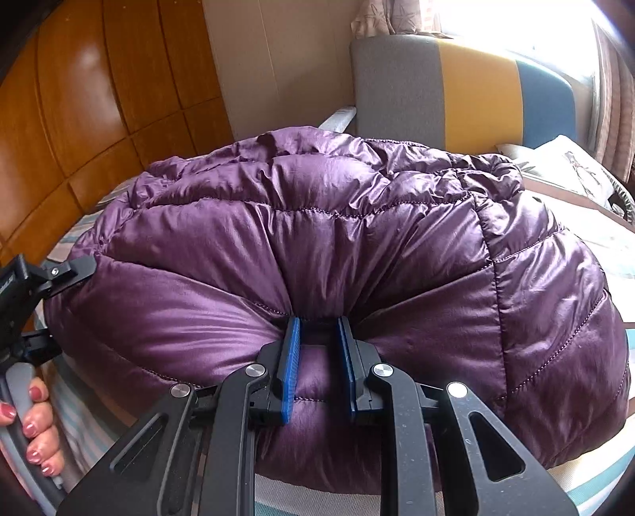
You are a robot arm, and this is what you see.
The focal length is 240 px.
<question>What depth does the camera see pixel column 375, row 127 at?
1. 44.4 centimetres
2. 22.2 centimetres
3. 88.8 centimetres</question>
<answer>3</answer>
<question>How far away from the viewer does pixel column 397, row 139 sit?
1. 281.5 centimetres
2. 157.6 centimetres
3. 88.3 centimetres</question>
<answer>3</answer>
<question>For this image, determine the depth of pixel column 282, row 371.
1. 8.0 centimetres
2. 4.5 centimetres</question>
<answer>1</answer>
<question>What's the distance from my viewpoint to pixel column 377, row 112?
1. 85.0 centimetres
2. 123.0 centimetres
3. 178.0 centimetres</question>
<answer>1</answer>
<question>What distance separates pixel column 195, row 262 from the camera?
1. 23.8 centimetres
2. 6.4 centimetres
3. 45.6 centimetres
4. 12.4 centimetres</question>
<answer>4</answer>
